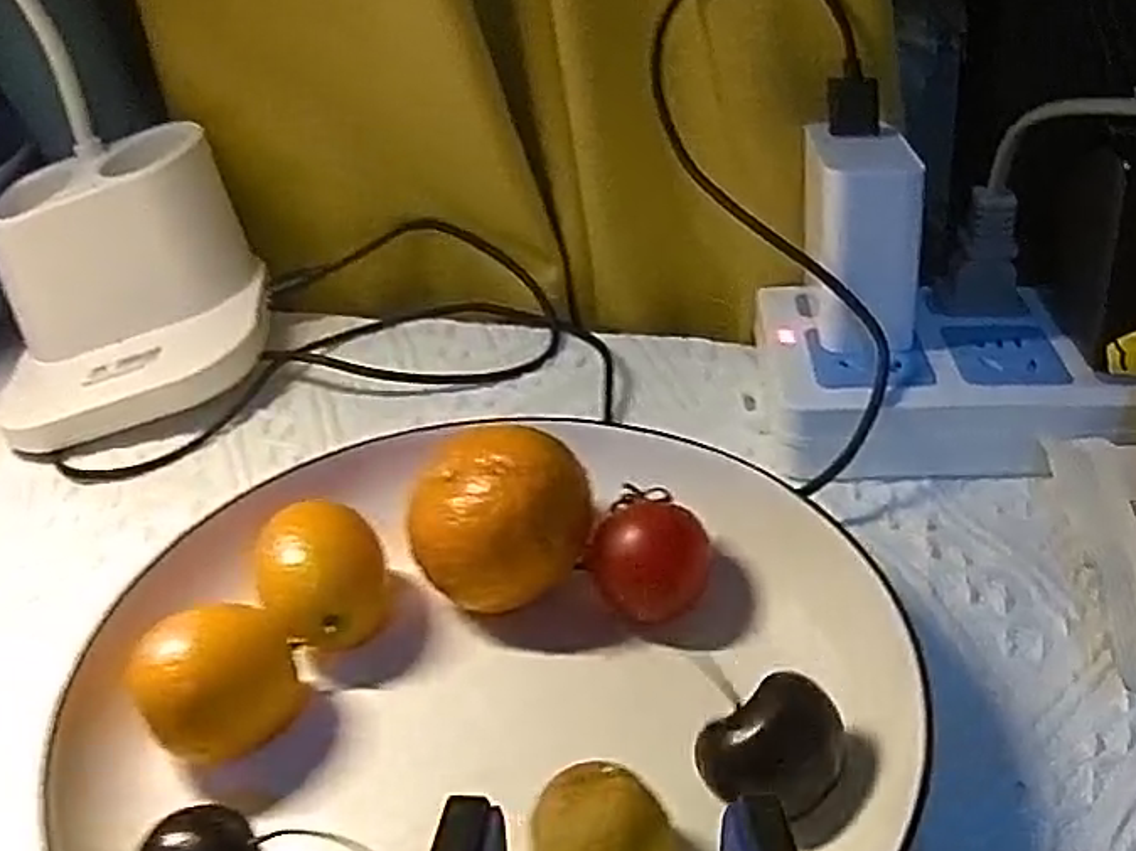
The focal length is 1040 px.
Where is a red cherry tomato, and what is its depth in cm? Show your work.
Location: (648, 556)
Opposite edges: (598, 523), (702, 598)
Apparent span = √((702 - 598)² + (598 - 523)²) = 128 px
Physical span ≈ 2.9 cm
Distance from the camera = focal length · physical span / apparent span = 1040 · 2.9 / 128 = 23.6 cm
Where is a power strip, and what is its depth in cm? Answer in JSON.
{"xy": [948, 388], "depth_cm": 27.8}
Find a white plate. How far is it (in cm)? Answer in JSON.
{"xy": [846, 615], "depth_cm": 21.7}
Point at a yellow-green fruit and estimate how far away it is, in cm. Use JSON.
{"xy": [602, 838], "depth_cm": 17.4}
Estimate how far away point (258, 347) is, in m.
0.335
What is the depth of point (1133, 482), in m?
0.250
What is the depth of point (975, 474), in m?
0.284
